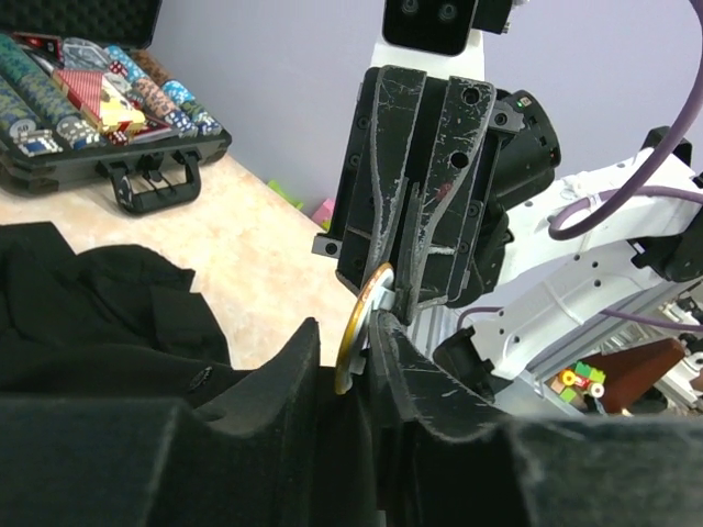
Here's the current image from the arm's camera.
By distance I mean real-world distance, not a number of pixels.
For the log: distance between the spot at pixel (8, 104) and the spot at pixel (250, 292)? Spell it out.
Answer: three hundred twenty-nine millimetres
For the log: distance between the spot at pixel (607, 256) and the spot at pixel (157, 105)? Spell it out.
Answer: five hundred ninety-three millimetres
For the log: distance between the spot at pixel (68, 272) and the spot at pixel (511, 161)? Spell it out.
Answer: four hundred three millimetres
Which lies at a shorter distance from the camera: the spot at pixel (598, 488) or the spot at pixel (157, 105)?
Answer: the spot at pixel (598, 488)
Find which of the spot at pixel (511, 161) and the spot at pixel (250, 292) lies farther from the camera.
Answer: the spot at pixel (250, 292)
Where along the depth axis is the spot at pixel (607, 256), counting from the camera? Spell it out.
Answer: four hundred seventy-three millimetres
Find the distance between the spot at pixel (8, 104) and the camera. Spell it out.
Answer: four hundred eighty-three millimetres
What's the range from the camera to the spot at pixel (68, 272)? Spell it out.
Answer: four hundred forty-five millimetres
